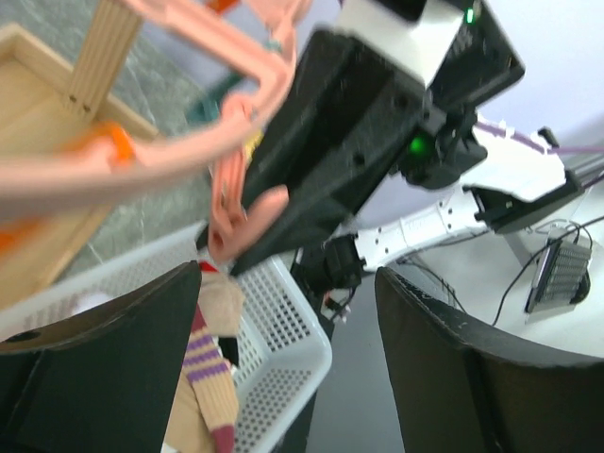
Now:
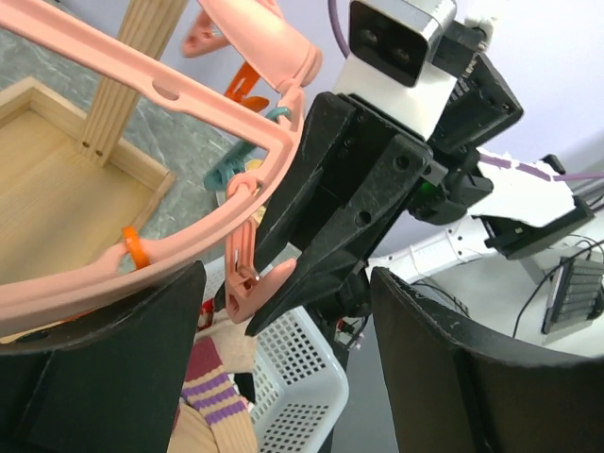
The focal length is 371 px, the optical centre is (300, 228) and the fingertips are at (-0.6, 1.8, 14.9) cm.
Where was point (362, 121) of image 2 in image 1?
[360, 60]
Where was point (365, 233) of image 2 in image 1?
[358, 181]
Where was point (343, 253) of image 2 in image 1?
[334, 202]
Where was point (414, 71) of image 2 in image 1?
[417, 9]
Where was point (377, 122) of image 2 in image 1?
[376, 61]
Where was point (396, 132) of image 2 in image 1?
[395, 73]
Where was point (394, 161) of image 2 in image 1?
[391, 101]
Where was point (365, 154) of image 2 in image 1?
[361, 97]
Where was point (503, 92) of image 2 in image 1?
[506, 46]
